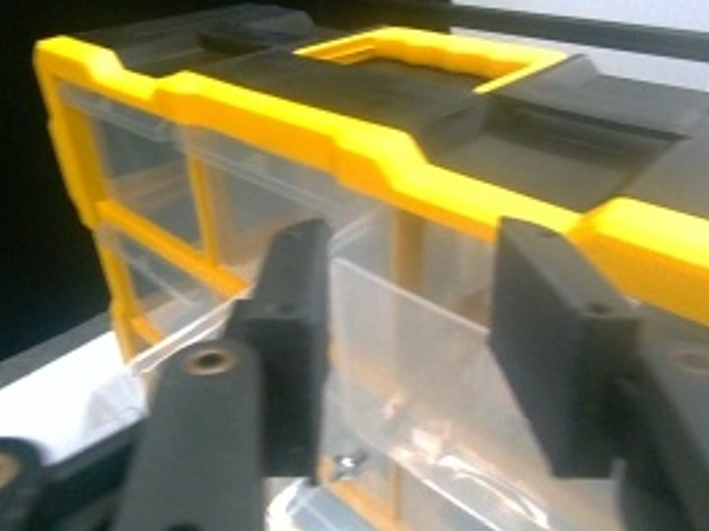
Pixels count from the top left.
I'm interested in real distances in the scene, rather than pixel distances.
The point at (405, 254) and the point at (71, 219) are 106.7 cm apart.
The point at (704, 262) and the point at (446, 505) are 16.8 cm apart.
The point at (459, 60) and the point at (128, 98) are 15.7 cm apart.
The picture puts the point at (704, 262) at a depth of 12.3 cm.
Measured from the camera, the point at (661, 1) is 126.7 cm away.
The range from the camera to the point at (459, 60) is 27.9 cm.
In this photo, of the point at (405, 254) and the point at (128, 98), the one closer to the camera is the point at (405, 254).
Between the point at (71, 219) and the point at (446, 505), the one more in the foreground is the point at (446, 505).
